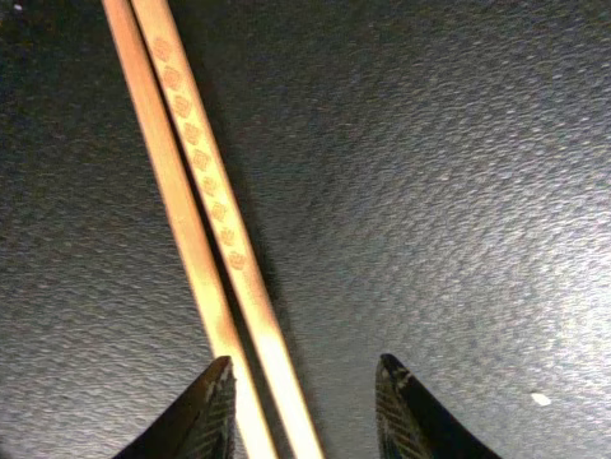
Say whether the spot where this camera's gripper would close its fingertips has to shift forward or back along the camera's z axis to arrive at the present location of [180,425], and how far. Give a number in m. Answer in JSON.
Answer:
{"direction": "back", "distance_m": 0.031}

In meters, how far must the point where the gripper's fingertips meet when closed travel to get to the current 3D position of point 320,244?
0.039

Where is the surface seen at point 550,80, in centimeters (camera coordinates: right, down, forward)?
(6.6, -4.0, 11.1)

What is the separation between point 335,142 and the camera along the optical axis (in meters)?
0.114

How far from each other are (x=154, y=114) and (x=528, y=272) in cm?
11.6

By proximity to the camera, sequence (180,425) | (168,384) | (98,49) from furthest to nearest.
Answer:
(168,384) > (98,49) > (180,425)

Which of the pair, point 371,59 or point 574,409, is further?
point 574,409

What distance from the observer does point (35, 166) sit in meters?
0.115

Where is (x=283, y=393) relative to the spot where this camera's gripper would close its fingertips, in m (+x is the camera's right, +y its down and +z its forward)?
(-0.007, 0.017, 0.033)

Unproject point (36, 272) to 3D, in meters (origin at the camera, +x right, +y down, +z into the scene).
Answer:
(-0.080, 0.013, 0.122)

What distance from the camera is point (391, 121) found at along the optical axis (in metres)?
0.113

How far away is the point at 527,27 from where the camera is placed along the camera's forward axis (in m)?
0.108

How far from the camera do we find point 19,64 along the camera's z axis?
0.108m

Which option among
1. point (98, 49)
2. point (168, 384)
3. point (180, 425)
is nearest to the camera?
point (180, 425)

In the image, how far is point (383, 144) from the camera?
0.114 metres

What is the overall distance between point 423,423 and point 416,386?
0.041 feet

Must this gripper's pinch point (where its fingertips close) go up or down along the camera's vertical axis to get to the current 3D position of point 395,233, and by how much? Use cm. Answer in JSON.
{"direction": "up", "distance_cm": 3.3}

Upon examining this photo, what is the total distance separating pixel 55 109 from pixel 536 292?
148 mm

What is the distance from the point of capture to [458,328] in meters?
0.127

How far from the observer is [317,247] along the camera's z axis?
0.397ft

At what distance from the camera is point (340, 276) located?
0.403 ft

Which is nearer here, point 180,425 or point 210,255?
point 180,425

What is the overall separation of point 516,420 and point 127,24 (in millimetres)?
165

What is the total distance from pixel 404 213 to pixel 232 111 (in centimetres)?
5.6

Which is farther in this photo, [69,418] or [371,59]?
[69,418]

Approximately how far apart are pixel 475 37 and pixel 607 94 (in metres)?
0.041

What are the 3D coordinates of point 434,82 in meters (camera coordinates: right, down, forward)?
(0.035, -0.040, 0.111)
